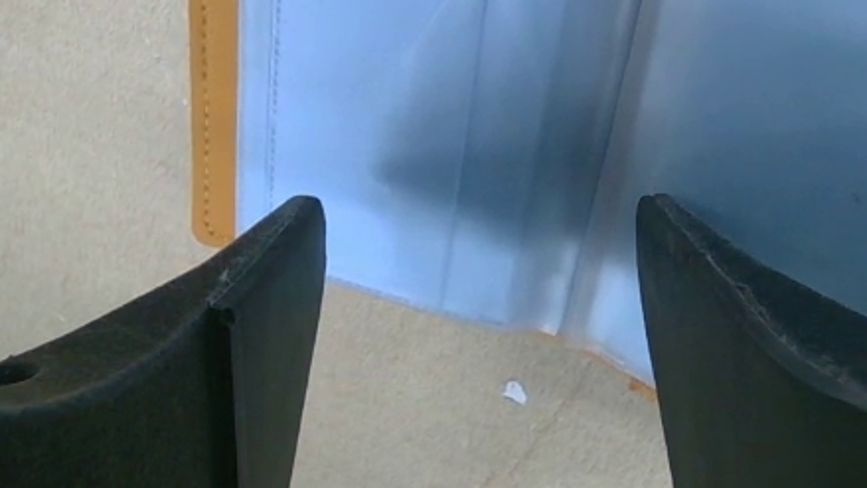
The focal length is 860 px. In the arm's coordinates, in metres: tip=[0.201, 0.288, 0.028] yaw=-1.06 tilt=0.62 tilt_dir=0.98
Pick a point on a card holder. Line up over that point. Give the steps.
Card holder: pixel (682, 91)
Spot straight below the gripper: (497, 187)
Gap right in the image ≈ 0.032 m
Gap up in the image ≈ 0.022 m
Image right, in the arm's axes = (cos(yaw), sin(yaw)) = (cos(-1.06), sin(-1.06)) = (0.489, -0.872)
Image up, in the arm's axes = (-sin(yaw), cos(yaw)) = (0.872, 0.489)
Move = gap right · image right + gap up · image up = 0.032 · (0.489, -0.872) + 0.022 · (0.872, 0.489) = (0.035, -0.017) m
Goal = tip + move = (0.201, 0.288) + (0.035, -0.017) = (0.236, 0.271) m
Length of the move = √(0.035² + (-0.017)²) = 0.039 m
Lined up before moving (within 0.02 m)? 0.039 ≥ 0.02, so no
